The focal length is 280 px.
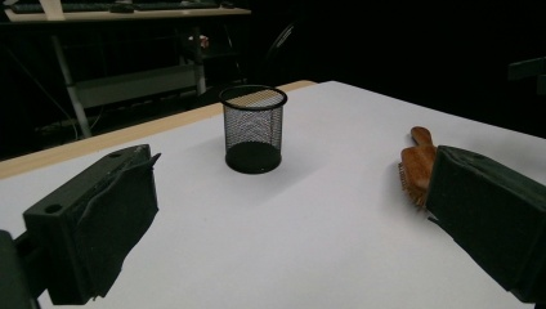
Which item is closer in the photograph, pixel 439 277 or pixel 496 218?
pixel 496 218

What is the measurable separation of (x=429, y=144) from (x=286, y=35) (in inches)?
24.75

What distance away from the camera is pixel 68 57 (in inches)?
61.34

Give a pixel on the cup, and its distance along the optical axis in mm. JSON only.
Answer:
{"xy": [253, 129], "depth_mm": 351}

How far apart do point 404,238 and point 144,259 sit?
26.3 cm

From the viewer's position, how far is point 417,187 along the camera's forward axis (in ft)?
0.992

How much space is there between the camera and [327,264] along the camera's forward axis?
265mm

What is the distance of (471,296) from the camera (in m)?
0.241

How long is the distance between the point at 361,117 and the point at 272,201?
315 mm

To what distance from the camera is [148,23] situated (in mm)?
1093

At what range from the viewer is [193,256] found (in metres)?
0.267

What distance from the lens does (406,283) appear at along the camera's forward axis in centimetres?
24.9

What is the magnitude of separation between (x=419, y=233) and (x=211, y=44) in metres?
2.290

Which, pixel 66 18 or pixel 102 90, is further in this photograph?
pixel 102 90

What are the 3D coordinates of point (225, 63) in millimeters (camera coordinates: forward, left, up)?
(2529, 423, 823)

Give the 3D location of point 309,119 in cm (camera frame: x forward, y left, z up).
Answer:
(55.0, -7.3, 7.0)

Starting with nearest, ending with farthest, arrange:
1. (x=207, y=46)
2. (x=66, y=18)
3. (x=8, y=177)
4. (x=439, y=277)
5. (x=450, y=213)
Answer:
(x=450, y=213) < (x=439, y=277) < (x=8, y=177) < (x=66, y=18) < (x=207, y=46)

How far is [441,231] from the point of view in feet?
1.005
